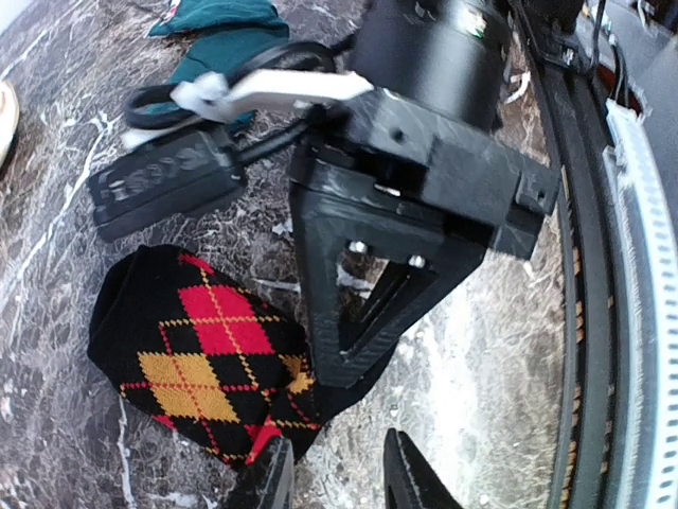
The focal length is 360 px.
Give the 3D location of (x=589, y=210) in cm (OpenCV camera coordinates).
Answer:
(18.4, -3.2, 21.2)

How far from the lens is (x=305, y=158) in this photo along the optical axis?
0.103m

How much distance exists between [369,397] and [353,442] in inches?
0.95

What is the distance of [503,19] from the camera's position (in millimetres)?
97

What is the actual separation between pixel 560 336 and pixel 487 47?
6.51 inches

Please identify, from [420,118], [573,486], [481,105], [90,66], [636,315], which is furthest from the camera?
[90,66]

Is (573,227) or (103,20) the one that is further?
(103,20)

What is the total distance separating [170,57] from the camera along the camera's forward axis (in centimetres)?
26.0

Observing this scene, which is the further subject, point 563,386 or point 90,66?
point 90,66

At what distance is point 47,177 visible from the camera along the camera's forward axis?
21.5 cm

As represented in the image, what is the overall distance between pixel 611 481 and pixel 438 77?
240 mm

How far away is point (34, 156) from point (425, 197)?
310 mm

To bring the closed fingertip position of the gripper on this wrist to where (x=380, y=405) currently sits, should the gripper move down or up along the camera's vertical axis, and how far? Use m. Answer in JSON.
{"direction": "down", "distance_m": 0.022}

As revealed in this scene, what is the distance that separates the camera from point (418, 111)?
0.074 meters

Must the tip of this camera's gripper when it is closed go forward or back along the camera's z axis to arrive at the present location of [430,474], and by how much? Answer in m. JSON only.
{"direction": "back", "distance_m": 0.026}

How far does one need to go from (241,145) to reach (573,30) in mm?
366

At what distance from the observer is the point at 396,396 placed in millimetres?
170

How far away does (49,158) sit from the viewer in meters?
0.222

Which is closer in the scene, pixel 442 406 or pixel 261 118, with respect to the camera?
pixel 442 406

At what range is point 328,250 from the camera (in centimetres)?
11.2

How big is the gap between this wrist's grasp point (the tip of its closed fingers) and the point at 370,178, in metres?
0.076

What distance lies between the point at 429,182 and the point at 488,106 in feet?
0.157

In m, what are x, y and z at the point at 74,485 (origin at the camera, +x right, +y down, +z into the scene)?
(-0.145, 0.130, 0.142)

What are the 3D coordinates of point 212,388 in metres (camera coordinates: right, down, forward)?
(-0.056, 0.063, 0.159)

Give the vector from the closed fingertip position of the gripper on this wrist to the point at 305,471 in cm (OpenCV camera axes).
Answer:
(-1.4, 5.2, 6.5)

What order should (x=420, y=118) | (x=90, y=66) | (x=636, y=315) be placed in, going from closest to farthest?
(x=420, y=118) → (x=636, y=315) → (x=90, y=66)

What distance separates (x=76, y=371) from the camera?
0.549ft
